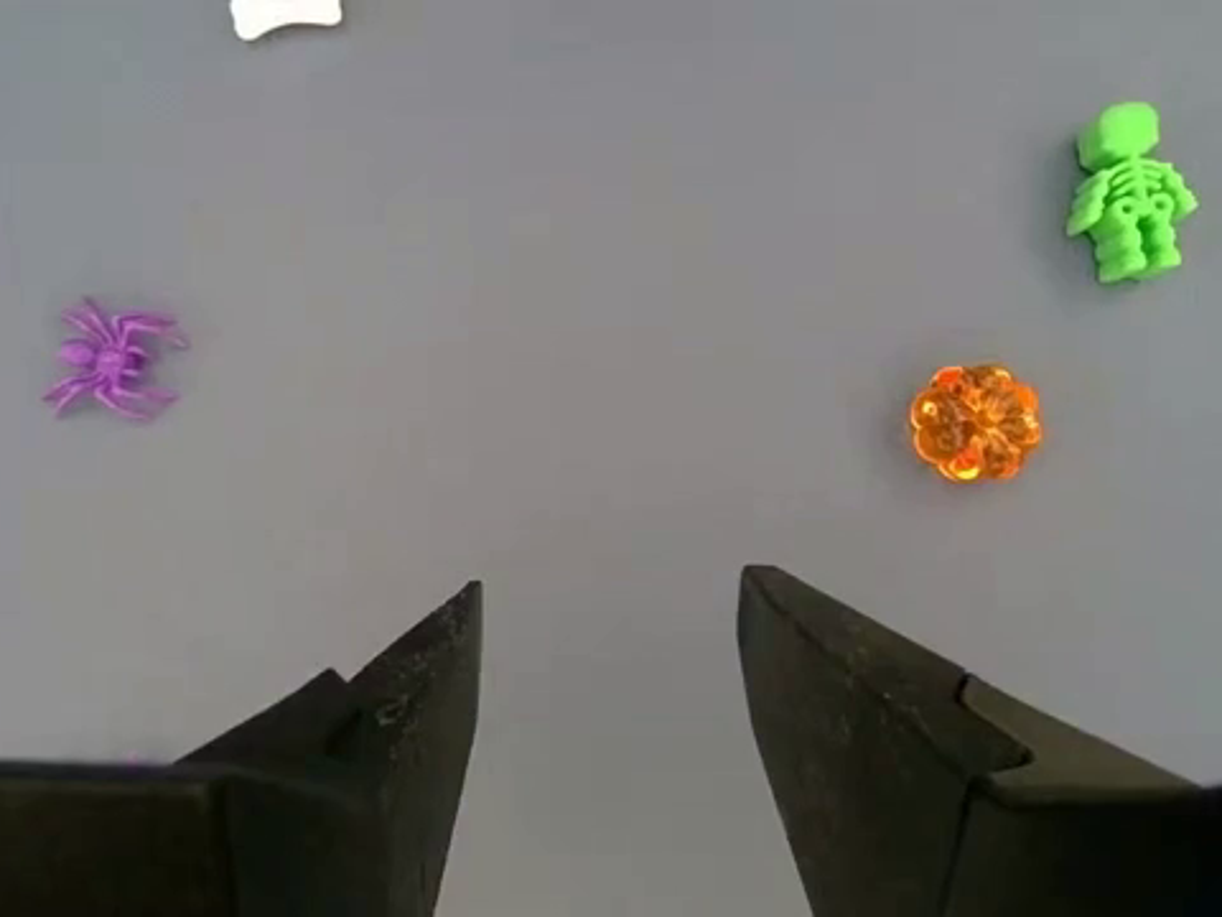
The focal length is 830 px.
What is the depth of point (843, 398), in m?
0.170
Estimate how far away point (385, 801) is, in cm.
6.3
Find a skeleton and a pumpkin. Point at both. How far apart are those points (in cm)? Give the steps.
Skeleton: pixel (1129, 189), depth ≈ 16.2 cm
Pumpkin: pixel (973, 419), depth ≈ 15.9 cm
Gap across the image ≈ 5.6 cm
Depth gap = 16.2 - 15.9 = 0.3 cm
Straight-line distance = √(gap across the image² + depth gap²) = √(5.6² + 0.3²) = 5.6 cm
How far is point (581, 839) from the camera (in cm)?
16.1
